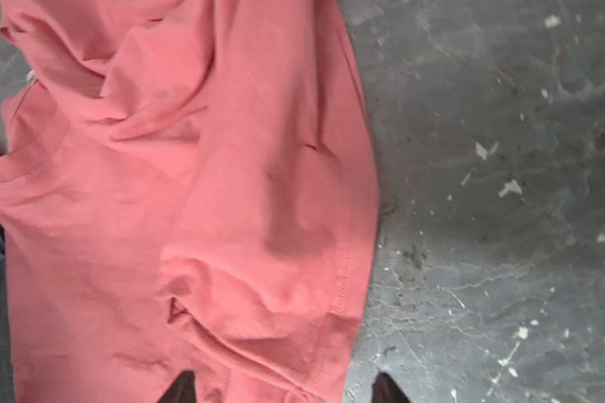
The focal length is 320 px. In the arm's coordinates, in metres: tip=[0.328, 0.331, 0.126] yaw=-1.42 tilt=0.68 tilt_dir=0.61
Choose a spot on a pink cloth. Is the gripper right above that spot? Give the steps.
Pink cloth: at (158, 184)
Where the gripper would land: (341, 314)
Gap right in the picture ≈ -0.147 m
Gap up in the picture ≈ 0.085 m
Picture right, in the arm's axes = (cos(yaw), sin(yaw)) = (cos(-1.42), sin(-1.42)) = (0.150, -0.989)
Picture up, in the arm's axes = (-sin(yaw), cos(yaw)) = (0.989, 0.150)
Move = gap right × picture right + gap up × picture up = -0.147 × (0.150, -0.989) + 0.085 × (0.989, 0.150) = (0.062, 0.158) m
New position = tip + move = (0.328, 0.331) + (0.062, 0.158) = (0.390, 0.489) m
Length of the move = √(0.062² + 0.158²) = 0.170 m
Lined up (within 0.02 m)? 0.170 ≥ 0.02, so no
